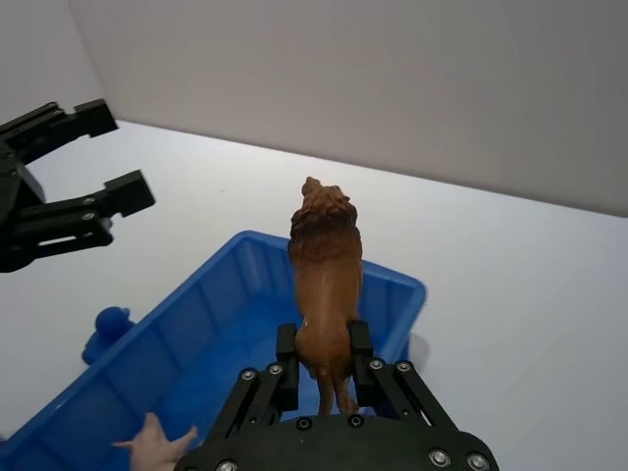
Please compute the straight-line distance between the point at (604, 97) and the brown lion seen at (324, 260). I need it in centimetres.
38.5
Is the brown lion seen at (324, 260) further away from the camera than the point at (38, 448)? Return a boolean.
false
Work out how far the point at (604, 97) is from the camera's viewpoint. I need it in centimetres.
37.9
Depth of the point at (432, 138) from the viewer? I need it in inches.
19.8
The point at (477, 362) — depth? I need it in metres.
0.310
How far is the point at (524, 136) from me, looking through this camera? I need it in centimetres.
44.1
